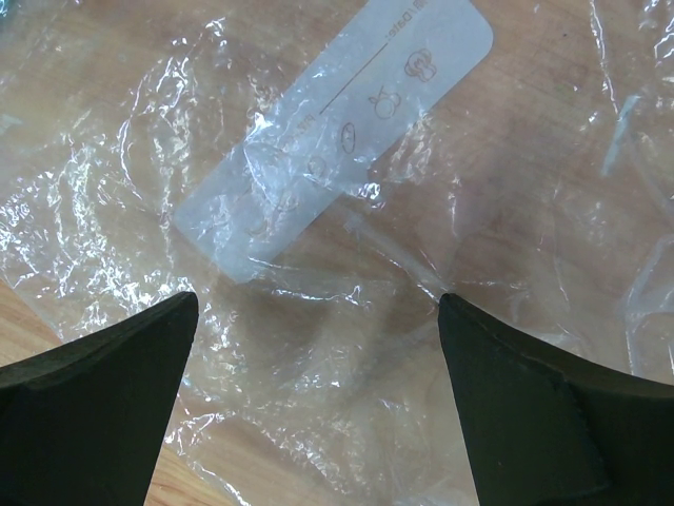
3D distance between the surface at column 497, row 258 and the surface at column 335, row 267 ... 2 inches
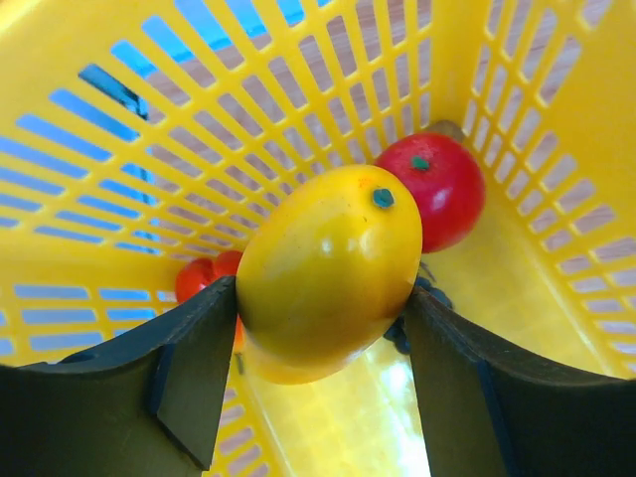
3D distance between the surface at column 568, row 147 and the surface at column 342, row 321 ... 6 inches
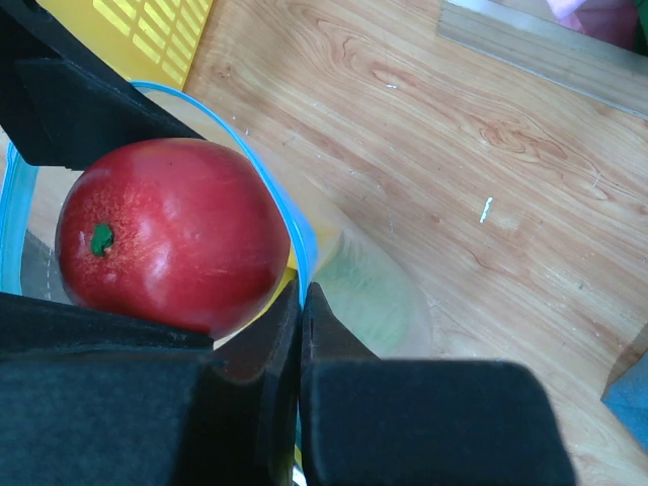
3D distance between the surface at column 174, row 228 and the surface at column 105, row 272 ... 1 inch
